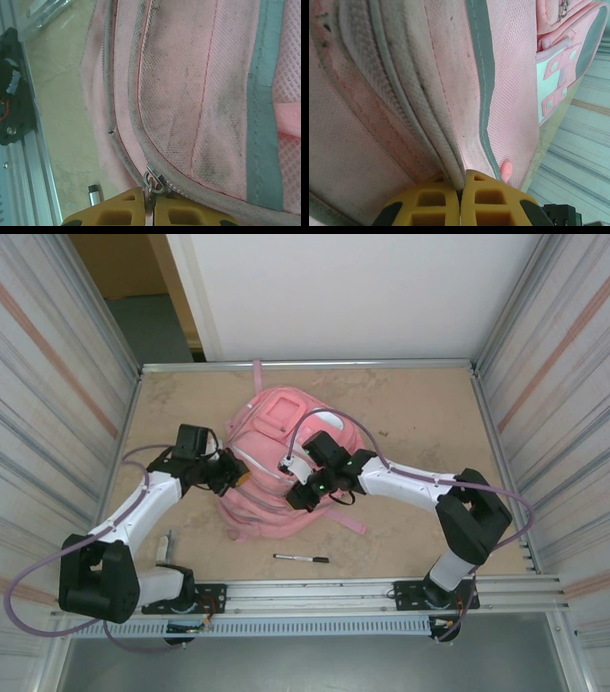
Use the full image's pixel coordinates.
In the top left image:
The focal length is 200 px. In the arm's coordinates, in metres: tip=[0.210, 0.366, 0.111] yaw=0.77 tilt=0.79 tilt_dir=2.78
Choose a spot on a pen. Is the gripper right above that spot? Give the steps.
Pen: at (95, 195)
Where the gripper would land: (194, 184)
Error right in the image ≈ -0.106 m
Error up in the image ≈ -0.014 m
Image right, in the arm's axes = (cos(yaw), sin(yaw)) = (cos(0.77), sin(0.77)) = (0.718, 0.696)
Image up, in the arm's axes = (-sin(yaw), cos(yaw)) = (-0.696, 0.718)
Move = error right · image right + error up · image up = -0.106 · (0.718, 0.696) + (-0.014) · (-0.696, 0.718) = (-0.066, -0.084) m
New position = tip + move = (0.210, 0.366) + (-0.066, -0.084) = (0.144, 0.282) m
Length of the move = √((-0.066)² + (-0.084)²) = 0.107 m
Lined up (within 0.02 m)? 0.107 ≥ 0.02, so no
